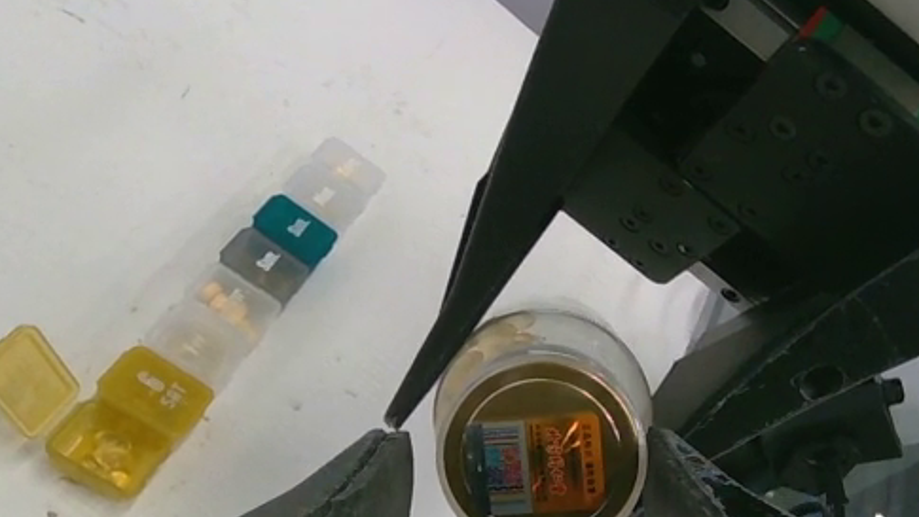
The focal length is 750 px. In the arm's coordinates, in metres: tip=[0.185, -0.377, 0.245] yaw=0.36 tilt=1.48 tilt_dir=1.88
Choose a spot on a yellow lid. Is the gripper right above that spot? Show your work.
Yellow lid: pixel (19, 374)
Spot straight below the gripper: (524, 443)
Error right in the image ≈ -0.116 m
Error up in the image ≈ 0.076 m
Image right, in the arm's axes = (cos(yaw), sin(yaw)) = (cos(0.36), sin(0.36)) = (0.936, 0.352)
Image up, in the arm's axes = (-sin(yaw), cos(yaw)) = (-0.352, 0.936)
Move = error right · image right + error up · image up = -0.116 · (0.936, 0.352) + 0.076 · (-0.352, 0.936) = (-0.135, 0.030) m
Goal = tip + move = (0.185, -0.377) + (-0.135, 0.030) = (0.050, -0.347) m
Length of the move = √((-0.135)² + 0.030²) = 0.138 m
Lined up (within 0.02 m)? 0.138 ≥ 0.02, so no
